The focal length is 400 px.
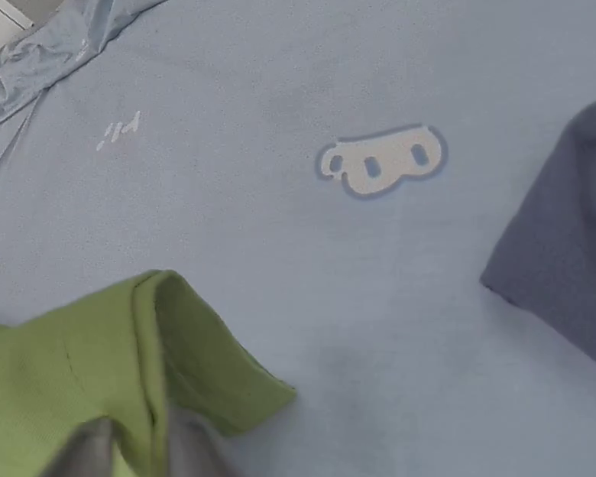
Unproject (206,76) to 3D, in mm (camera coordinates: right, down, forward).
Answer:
(-60, -117, 270)

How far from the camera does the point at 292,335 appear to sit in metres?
0.152

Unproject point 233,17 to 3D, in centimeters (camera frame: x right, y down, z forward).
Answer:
(-4.1, -17.7, 29.5)

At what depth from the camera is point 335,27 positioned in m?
0.225

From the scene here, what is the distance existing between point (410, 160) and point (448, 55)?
58mm

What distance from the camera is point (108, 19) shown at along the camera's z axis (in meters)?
0.428

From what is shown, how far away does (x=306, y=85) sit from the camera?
21.4cm

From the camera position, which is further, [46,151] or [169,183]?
[46,151]

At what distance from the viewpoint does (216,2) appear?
0.327 m

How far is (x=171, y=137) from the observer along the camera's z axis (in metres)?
0.255

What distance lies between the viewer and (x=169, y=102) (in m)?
0.281

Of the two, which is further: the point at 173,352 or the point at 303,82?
the point at 303,82

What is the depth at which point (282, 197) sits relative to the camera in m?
0.186

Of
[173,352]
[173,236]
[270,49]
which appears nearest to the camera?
[173,352]

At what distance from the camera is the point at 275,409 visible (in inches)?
5.30

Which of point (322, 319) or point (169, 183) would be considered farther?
point (169, 183)

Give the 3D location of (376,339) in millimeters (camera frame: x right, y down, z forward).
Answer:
(27, 33, 139)

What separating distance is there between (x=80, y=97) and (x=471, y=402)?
18.50 inches

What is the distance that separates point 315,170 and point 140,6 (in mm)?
392

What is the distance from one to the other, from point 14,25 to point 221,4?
3.756 ft

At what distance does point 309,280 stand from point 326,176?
0.048 m

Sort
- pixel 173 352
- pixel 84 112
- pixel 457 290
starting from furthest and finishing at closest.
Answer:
pixel 84 112
pixel 457 290
pixel 173 352

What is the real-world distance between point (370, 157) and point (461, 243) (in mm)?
53
